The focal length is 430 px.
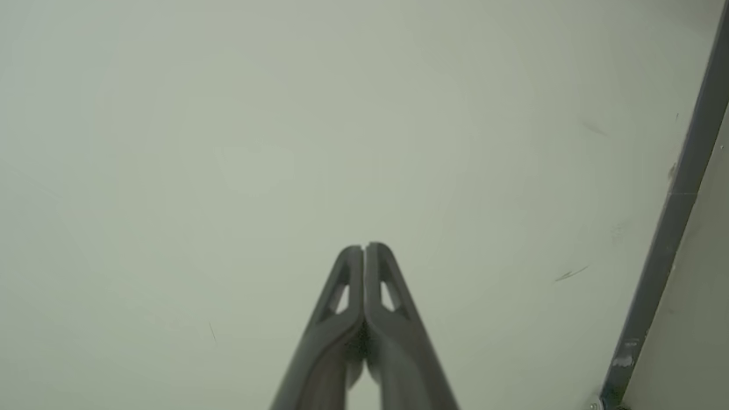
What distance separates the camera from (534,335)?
876 mm

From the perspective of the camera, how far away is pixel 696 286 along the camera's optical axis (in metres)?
0.73

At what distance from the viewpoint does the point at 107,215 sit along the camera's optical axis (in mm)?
742

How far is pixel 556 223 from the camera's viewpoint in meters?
0.77

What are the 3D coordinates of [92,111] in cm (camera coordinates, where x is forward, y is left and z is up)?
(66.8, 42.6, 14.7)

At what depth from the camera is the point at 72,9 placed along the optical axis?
0.61m

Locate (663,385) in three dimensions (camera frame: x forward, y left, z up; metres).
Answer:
(0.803, -0.560, -0.339)

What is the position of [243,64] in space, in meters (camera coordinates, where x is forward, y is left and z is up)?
(0.650, 0.179, 0.206)

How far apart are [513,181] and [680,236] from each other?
32.0 centimetres

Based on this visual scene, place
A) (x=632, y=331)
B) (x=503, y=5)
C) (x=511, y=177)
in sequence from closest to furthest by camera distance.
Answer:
(x=503, y=5) < (x=511, y=177) < (x=632, y=331)

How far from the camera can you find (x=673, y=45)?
0.66m

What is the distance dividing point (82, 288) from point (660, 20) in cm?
106.4

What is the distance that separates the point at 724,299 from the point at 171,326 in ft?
3.16

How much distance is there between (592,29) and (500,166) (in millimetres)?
227

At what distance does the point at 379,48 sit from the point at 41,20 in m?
0.49

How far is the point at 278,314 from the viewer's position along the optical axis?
0.83 meters

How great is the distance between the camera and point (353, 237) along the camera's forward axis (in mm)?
764

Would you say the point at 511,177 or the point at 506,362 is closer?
the point at 511,177

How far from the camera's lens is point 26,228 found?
74.5cm

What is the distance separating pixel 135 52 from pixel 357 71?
1.070 feet

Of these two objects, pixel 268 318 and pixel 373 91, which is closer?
pixel 373 91

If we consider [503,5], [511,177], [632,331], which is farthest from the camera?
[632,331]

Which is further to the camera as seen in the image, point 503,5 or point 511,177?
point 511,177
